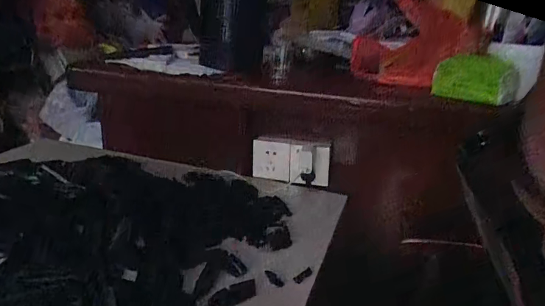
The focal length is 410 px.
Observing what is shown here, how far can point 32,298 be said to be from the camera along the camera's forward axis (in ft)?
1.39

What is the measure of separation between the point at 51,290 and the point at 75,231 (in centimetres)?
13.8

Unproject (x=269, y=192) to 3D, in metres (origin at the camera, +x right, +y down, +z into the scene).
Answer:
(-0.005, 0.080, 0.839)

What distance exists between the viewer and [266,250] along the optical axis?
0.64 meters

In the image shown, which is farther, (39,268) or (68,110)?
(68,110)

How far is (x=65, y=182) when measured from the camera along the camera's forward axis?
2.041 feet

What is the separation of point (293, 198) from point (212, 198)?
0.540 feet

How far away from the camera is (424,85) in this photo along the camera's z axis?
839 millimetres

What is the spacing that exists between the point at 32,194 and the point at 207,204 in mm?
275

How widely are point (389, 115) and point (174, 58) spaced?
0.50 meters

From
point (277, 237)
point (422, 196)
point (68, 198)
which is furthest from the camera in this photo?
point (422, 196)

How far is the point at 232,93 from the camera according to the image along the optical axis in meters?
0.82

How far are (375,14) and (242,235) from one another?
0.71 metres

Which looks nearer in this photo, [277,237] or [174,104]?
[277,237]

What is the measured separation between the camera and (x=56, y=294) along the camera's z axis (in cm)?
43.6

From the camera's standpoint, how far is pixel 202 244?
2.082ft

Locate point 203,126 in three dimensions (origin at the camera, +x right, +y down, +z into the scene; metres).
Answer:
(-0.156, -0.059, 0.936)

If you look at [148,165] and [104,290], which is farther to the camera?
[148,165]

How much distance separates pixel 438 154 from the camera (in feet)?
2.97

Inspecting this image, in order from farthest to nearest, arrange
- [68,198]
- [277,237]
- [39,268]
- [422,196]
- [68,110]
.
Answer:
[68,110] → [422,196] → [277,237] → [68,198] → [39,268]

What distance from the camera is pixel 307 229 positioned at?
0.70 metres

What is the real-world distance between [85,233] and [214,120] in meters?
0.41

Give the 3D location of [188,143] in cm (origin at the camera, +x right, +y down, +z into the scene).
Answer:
(-20.3, -2.4, 100.6)
